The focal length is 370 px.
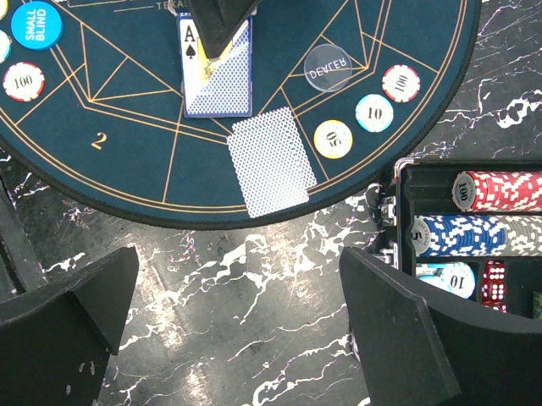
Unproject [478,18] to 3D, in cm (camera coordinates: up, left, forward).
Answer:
(20.4, -22.8, 42.1)

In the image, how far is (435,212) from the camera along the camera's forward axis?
38.2cm

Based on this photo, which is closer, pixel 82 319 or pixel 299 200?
pixel 82 319

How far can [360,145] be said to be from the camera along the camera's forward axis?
1.272 ft

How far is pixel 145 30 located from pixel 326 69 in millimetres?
192

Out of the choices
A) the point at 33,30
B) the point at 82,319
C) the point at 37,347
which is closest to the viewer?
the point at 37,347

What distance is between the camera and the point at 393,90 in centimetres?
39.7

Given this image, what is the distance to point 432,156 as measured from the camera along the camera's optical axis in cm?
40.2

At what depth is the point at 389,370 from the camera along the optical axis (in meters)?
0.102

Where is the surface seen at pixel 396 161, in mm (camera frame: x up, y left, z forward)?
(43, -129, 391)

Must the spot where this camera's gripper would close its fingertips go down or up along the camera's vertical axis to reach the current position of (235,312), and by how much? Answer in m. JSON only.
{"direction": "down", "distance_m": 0.090}

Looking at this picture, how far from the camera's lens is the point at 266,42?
15.14 inches

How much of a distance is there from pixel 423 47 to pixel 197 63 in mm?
241

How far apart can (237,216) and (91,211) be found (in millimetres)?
147

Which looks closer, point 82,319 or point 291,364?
point 82,319

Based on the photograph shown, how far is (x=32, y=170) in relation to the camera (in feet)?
1.134

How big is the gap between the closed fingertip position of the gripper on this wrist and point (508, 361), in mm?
103

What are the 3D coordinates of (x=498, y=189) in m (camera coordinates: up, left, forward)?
(0.012, -0.212, 0.358)

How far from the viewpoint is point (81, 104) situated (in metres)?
0.357

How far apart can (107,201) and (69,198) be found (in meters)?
0.040

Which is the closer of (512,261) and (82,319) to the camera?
(82,319)

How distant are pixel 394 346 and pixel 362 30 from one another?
14.91 inches

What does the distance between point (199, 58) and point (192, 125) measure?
0.065 meters

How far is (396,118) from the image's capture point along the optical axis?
1.296ft

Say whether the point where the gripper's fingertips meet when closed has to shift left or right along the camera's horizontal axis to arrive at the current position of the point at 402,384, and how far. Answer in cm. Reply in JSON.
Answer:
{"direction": "right", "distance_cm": 4.7}

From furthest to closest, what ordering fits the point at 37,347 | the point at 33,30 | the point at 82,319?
the point at 33,30, the point at 82,319, the point at 37,347

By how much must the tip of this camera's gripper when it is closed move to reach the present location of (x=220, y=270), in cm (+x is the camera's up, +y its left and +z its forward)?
(-4.7, 3.8, 21.9)
